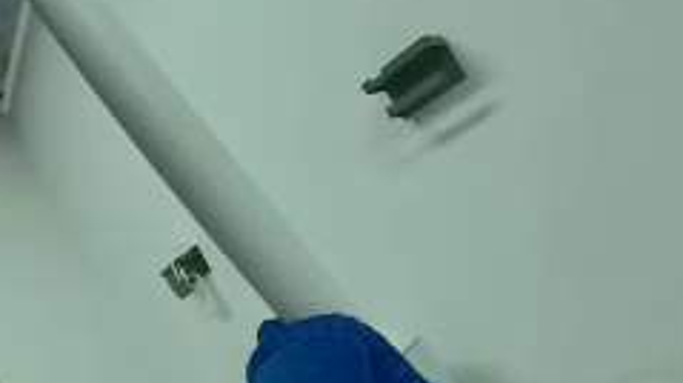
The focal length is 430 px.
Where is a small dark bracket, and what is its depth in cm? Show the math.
Position in the image: (418, 72)
Edge pixels: (390, 99), (453, 50)
Size in the image = √((453 - 390)² + (99 - 50)²) = 80 px
True size ≈ 16.2 cm
Depth = focal length × true size / size in the image = 430 × 16.2 / 80 = 87.1 cm
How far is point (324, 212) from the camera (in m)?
1.154
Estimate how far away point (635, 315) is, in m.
0.788
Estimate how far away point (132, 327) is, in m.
2.159
